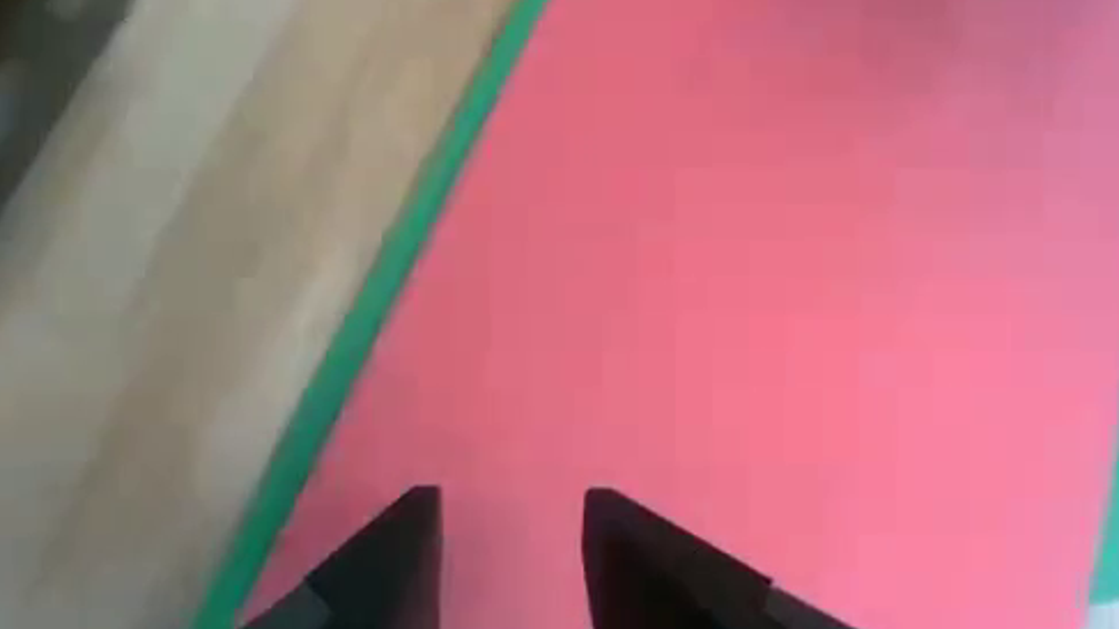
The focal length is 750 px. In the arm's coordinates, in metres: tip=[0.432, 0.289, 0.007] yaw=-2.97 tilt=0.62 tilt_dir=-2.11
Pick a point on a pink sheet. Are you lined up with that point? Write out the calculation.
Pink sheet: pixel (763, 315)
Where the gripper would land if lowered straight down: (469, 518)
Gap right in the picture: about 0.073 m
Gap up in the picture: about 0.042 m
Picture right, in the arm's axes = (cos(yaw), sin(yaw)) = (cos(-2.97), sin(-2.97)) = (-0.985, -0.171)
Picture up, in the arm's axes = (-sin(yaw), cos(yaw)) = (0.171, -0.985)
Move = gap right * picture right + gap up * picture up = 0.073 * (-0.985, -0.171) + 0.042 * (0.171, -0.985) = (-0.065, -0.054) m
Target = tip + move = (0.432, 0.289) + (-0.065, -0.054) = (0.367, 0.235) m
Length of the move = sqrt((-0.065)^2 + (-0.054)^2) = 0.085 m
Lined up (within 0.02 m)? 0.085 >= 0.02, so no
